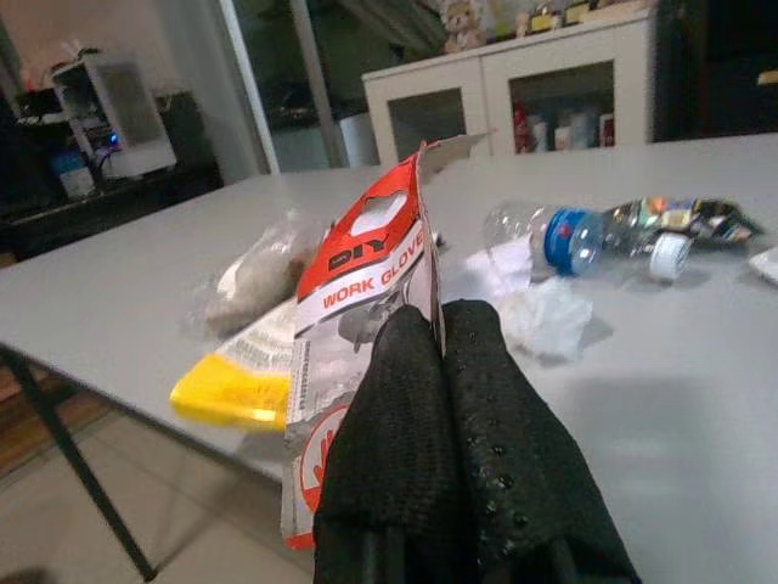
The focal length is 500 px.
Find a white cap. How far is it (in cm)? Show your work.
Pixel: (671, 248)
Endpoints: (661, 279), (676, 234)
Apparent size = sqrt((676 - 661)^2 + (279 - 234)^2) = 47 px
Real size: about 3.1 cm
Depth = focal length * real size / apparent size = 500 * 3.1 / 47 = 33.0 cm
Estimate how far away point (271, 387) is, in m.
0.255
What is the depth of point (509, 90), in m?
1.167
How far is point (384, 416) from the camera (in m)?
0.064
